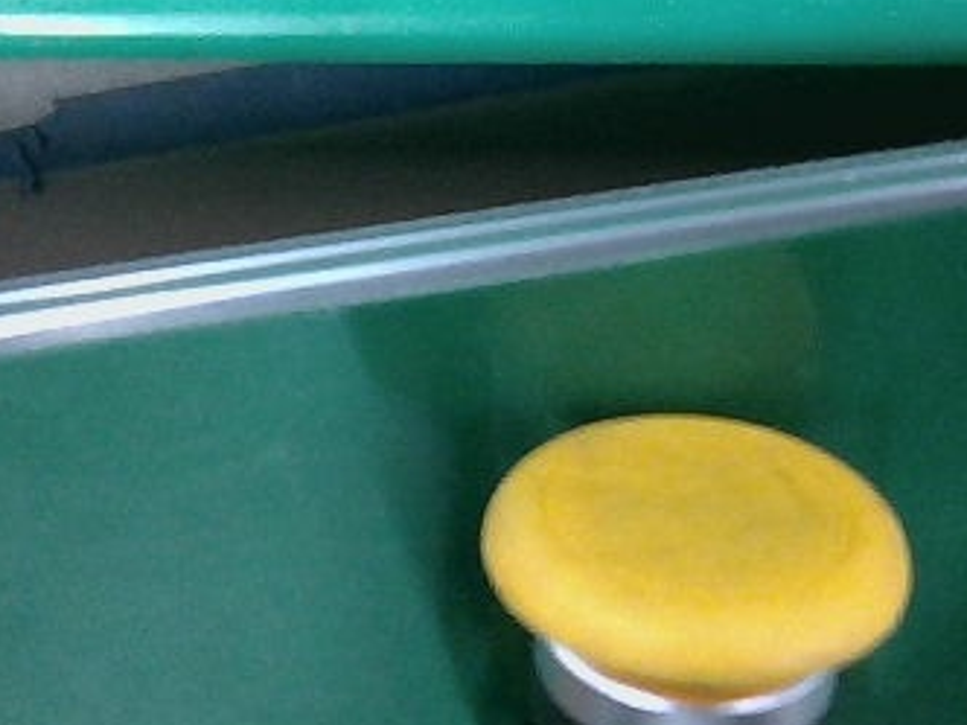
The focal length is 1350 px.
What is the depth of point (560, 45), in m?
0.171
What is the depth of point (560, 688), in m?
0.132
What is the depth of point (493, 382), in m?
0.140
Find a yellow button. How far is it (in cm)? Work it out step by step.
Location: (694, 551)
Edges: (484, 559), (907, 559)
Apparent size = 907 − 484 = 423 px
Real size ≈ 4.0 cm
Distance from the camera = focal length × real size / apparent size = 1350 × 4.0 / 423 = 12.8 cm
